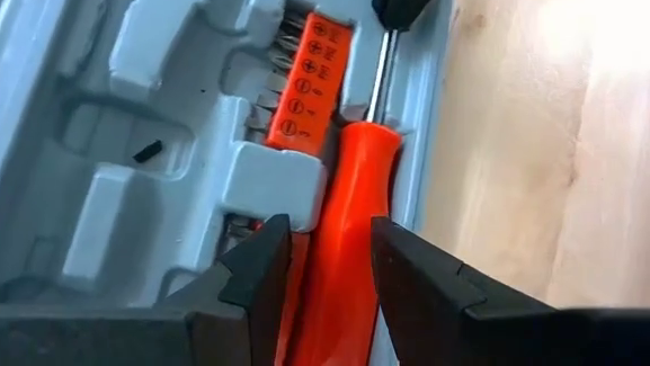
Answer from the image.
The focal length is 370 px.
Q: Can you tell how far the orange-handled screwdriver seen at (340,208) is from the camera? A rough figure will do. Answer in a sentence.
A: It's about 11 cm away.
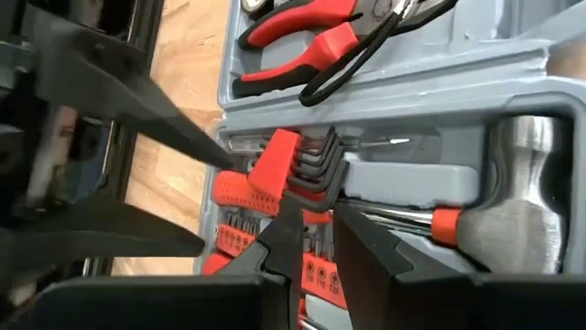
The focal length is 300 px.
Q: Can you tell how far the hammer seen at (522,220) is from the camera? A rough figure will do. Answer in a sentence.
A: It's about 8 cm away.
